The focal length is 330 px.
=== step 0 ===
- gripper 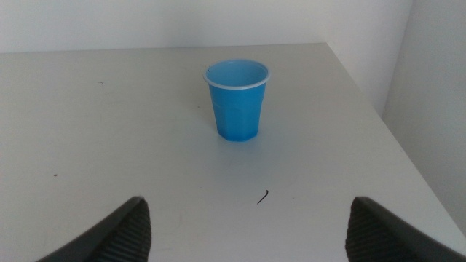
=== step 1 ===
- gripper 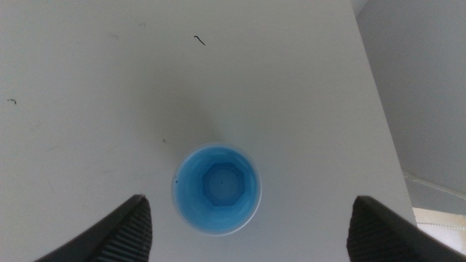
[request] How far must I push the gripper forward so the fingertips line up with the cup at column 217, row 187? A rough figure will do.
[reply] approximately 20cm
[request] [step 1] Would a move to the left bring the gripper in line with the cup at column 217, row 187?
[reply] yes
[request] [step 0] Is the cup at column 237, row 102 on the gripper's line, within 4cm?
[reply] yes
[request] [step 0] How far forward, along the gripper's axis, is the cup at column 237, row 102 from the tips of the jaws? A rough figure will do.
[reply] approximately 23cm
